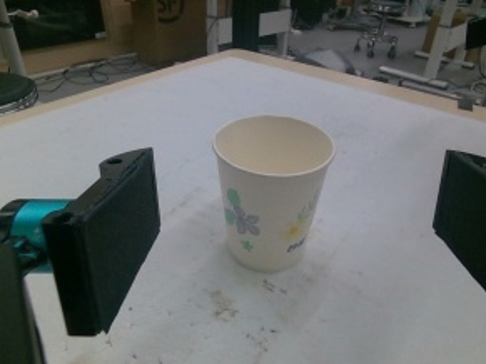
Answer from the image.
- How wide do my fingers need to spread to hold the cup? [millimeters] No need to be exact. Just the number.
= 57
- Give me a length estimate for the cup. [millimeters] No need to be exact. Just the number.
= 97
